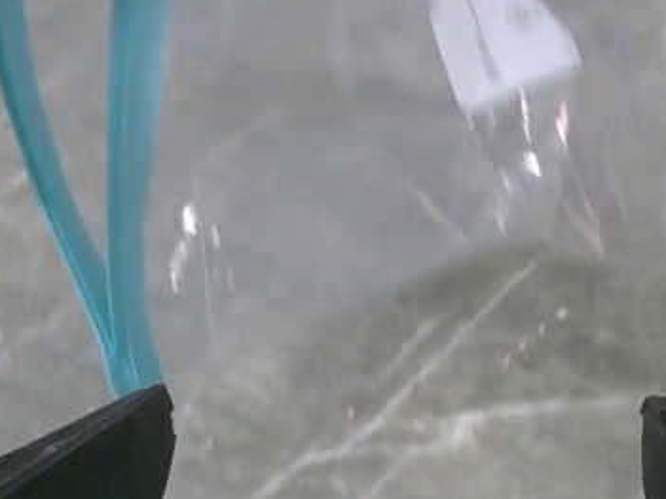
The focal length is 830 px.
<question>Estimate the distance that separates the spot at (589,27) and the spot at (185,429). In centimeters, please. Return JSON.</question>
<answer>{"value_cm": 25}</answer>
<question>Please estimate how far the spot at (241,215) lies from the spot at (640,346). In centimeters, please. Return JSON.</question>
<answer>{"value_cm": 18}</answer>
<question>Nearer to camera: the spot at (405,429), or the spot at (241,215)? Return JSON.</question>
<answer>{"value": "spot at (405,429)"}</answer>
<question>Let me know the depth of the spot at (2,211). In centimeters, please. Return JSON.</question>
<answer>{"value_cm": 41}</answer>
